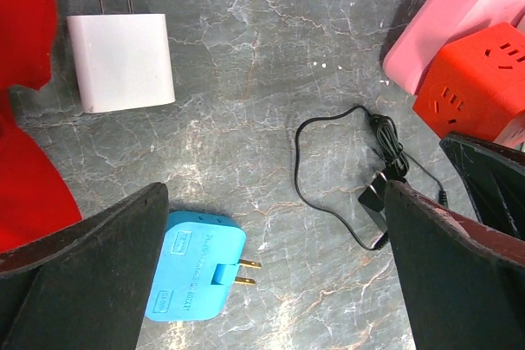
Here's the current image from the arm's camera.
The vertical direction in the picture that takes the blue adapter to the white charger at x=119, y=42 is up.
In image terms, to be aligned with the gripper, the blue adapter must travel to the right.
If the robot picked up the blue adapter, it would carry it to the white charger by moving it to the left in the frame.
